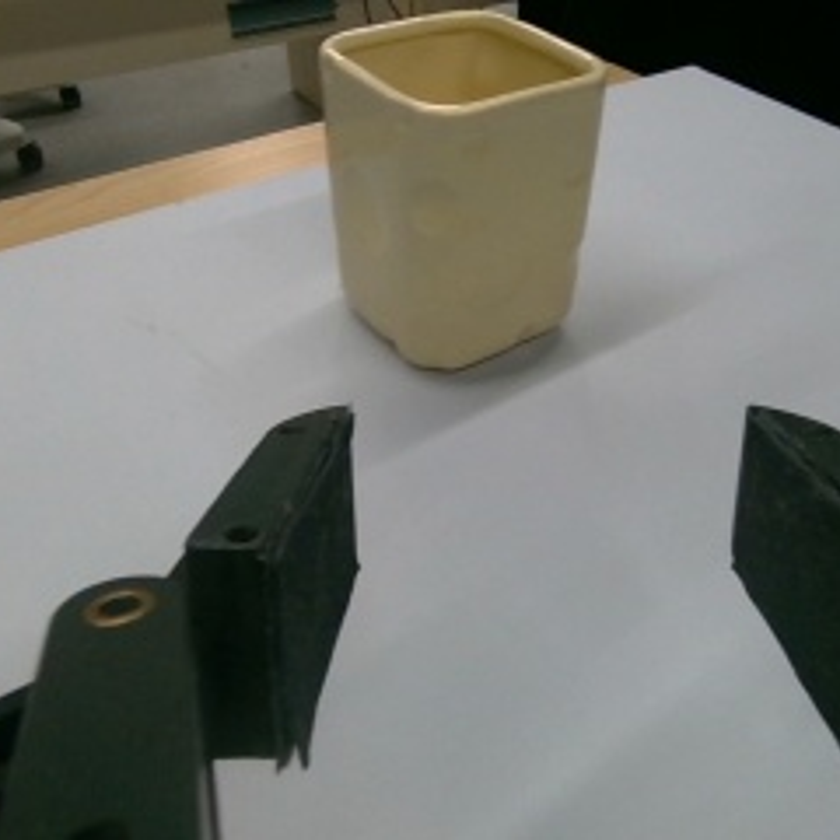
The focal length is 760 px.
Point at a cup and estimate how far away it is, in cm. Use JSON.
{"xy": [449, 176], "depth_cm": 23.7}
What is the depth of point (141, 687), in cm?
6.1
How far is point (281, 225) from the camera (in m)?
0.386
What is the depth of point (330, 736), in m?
0.199
